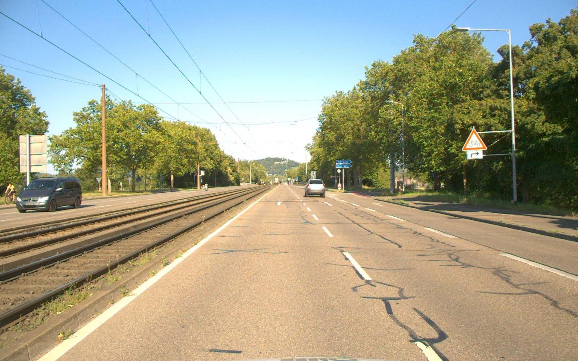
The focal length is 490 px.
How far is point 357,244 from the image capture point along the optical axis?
1179 centimetres

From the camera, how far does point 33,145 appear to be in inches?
1748

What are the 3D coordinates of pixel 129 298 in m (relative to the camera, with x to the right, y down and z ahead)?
(-2.14, 1.50, 6.32)

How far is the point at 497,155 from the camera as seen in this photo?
26539 millimetres

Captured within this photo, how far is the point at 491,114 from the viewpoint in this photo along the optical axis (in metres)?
26.0

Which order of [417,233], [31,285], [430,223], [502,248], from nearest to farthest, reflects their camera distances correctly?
[31,285]
[502,248]
[417,233]
[430,223]

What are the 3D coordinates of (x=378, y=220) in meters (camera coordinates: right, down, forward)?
(3.33, 1.61, 19.07)

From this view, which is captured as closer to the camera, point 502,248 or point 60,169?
point 502,248

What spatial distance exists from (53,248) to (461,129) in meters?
22.5

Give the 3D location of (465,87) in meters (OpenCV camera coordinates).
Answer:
(14.41, -7.19, 40.83)

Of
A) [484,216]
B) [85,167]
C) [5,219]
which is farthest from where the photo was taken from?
[85,167]

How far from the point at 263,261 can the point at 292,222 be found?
28.6ft

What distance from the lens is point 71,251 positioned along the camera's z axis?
1068 cm

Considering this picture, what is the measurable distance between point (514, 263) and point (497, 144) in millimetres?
19007

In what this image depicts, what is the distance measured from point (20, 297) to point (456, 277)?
21.9ft

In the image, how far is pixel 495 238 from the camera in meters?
13.2

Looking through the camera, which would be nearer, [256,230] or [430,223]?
[256,230]

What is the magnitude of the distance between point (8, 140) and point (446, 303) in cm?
6828

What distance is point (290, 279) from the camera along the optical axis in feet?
24.8

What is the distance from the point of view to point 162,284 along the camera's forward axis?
712 centimetres

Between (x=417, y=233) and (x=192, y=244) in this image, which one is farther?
(x=417, y=233)

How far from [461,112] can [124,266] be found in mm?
22086

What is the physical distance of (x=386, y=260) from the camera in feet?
31.1
